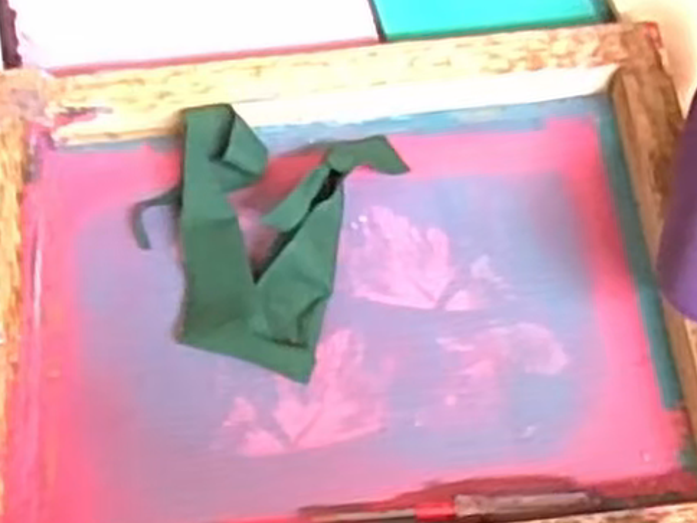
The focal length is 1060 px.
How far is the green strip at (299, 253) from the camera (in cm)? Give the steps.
Edges: (381, 136), (269, 371)
Physical size ≈ 17.4 cm
Size in pixels = √((381 - 269)² + (371 - 136)²) = 260 px
Distance = focal length × physical size / size in pixels = 1060 × 17.4 / 260 = 70.9 cm
